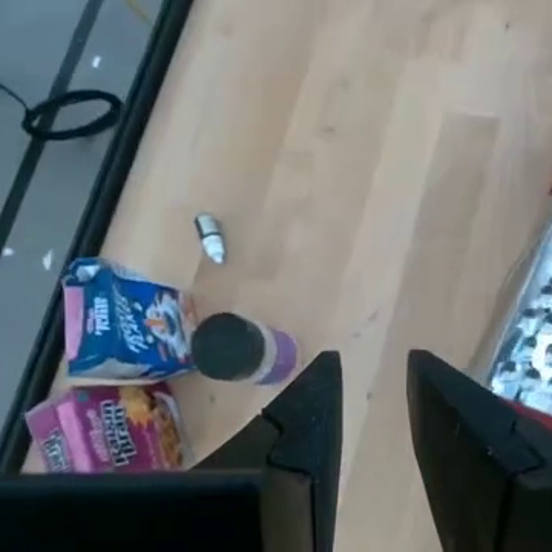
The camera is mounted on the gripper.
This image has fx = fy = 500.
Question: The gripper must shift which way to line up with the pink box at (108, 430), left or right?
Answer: Left.

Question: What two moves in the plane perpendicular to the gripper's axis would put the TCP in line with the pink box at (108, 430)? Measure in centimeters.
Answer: 16.1 cm left / 15.8 cm down.

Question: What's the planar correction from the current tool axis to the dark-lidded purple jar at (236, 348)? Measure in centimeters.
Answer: 6.7 cm left / 9.3 cm down.

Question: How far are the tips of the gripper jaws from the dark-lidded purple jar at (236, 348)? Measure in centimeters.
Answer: 21.8 cm.

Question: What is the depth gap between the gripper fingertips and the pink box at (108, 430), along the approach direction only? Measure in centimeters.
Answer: 18.9 cm.

